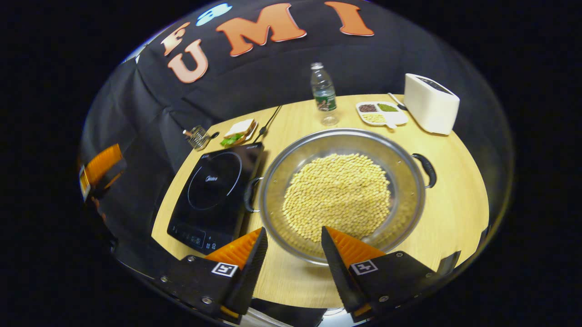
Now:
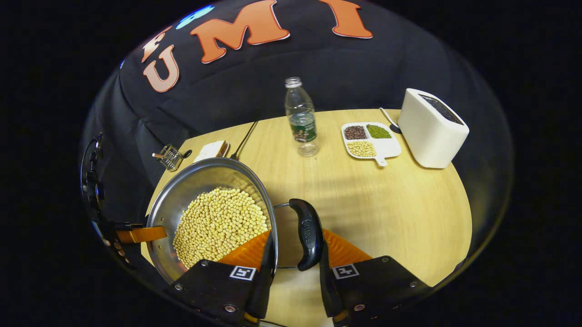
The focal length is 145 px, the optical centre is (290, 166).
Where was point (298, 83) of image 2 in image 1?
[321, 66]
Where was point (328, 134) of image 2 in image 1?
[345, 110]
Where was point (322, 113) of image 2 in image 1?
[339, 97]
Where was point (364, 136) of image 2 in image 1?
[376, 110]
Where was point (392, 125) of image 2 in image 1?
[399, 105]
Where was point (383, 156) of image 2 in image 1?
[393, 123]
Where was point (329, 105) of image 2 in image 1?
[344, 91]
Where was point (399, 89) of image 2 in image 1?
[402, 77]
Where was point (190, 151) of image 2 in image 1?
[217, 132]
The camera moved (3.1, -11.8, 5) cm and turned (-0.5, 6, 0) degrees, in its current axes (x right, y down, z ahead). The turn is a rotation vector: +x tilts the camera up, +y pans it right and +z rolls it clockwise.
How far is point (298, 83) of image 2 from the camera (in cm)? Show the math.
Match in image 1: (321, 66)
Lens distortion: too large to triangulate
Depth ~ 24.2 cm
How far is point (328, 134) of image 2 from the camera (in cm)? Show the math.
Match in image 1: (345, 110)
Lens distortion: too large to triangulate
Depth ~ 43.1 cm
